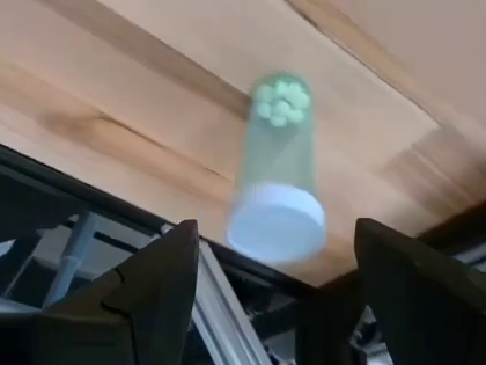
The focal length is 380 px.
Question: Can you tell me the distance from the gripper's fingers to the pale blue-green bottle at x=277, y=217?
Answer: 1.5 cm

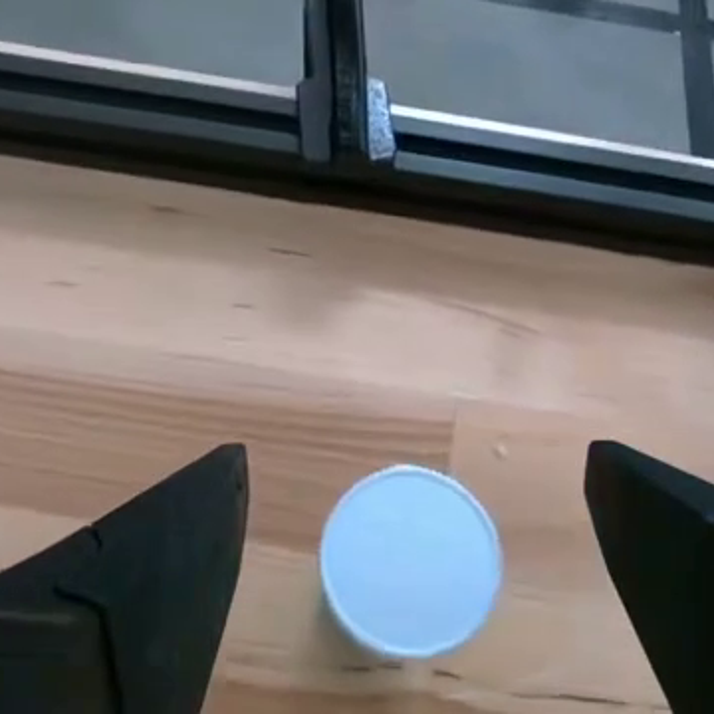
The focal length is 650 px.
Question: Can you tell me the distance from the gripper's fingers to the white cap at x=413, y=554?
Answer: 2.2 cm

